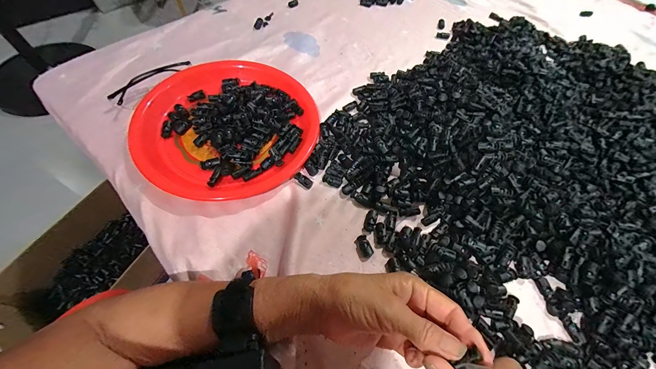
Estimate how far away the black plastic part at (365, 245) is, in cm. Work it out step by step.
Opposite edges: (358, 236), (369, 258)
Actual size ≈ 3.1 cm
Size in the image = sqrt((369 - 358)^2 + (258 - 236)^2) = 25 px
Focal length ≈ 280 px
Depth = focal length * actual size / size in the image = 280 * 3.1 / 25 = 34.7 cm
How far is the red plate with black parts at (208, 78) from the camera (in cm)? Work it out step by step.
Opposite edges: (127, 129), (319, 129)
Actual size ≈ 29.8 cm
Size in the image = 319 - 127 = 192 px
Depth = focal length * actual size / size in the image = 280 * 29.8 / 192 = 43.5 cm
